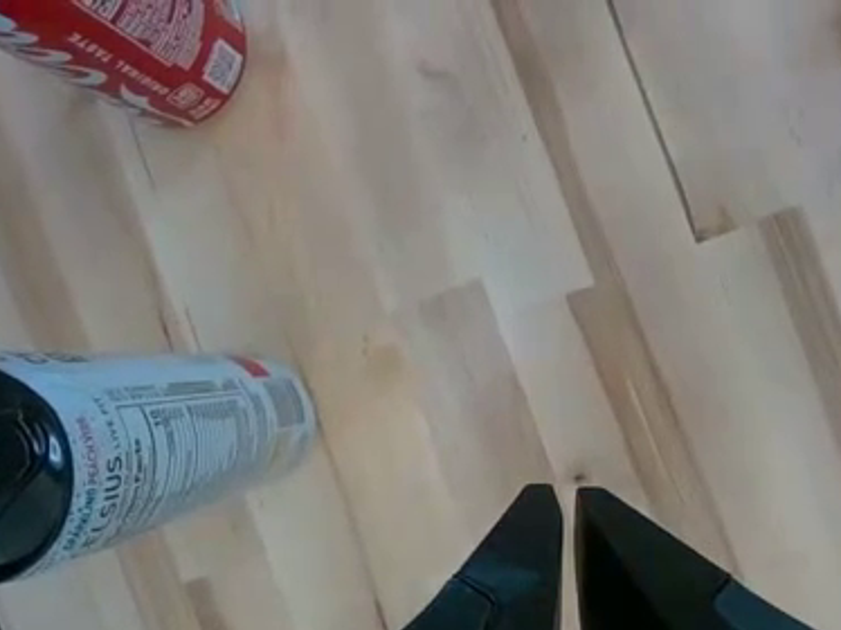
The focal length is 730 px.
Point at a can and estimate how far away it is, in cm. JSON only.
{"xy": [37, 453], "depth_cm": 16.9}
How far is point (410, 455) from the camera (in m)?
0.32
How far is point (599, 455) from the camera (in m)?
0.31
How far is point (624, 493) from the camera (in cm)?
30.6
